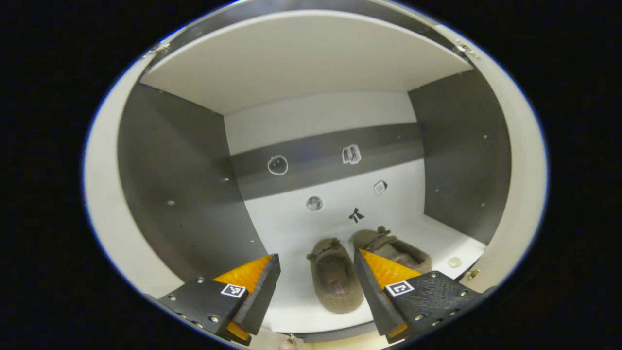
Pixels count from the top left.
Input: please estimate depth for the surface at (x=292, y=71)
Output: From where the picture was taken, the surface at (x=292, y=71) is about 8.0 in away.
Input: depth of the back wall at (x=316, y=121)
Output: By my estimate, the back wall at (x=316, y=121) is 13.3 in from the camera.
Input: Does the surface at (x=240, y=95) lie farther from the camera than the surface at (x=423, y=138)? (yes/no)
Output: No
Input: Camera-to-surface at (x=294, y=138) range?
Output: The distance from the camera to the surface at (x=294, y=138) comes out to 13.4 in.
